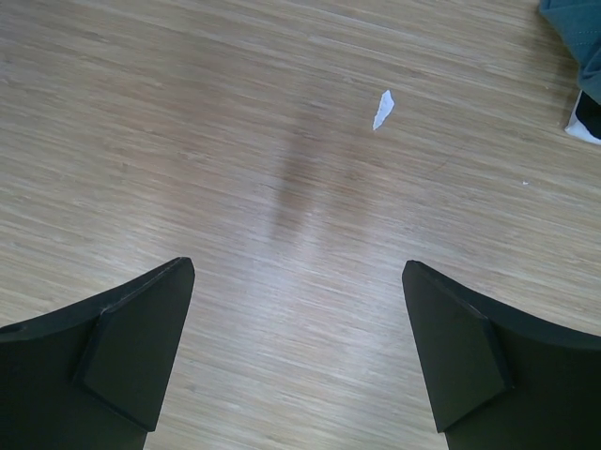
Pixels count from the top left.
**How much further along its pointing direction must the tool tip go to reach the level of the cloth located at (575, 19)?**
About 15.6 centimetres, forward only.

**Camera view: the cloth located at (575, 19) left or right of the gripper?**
I'm going with right.

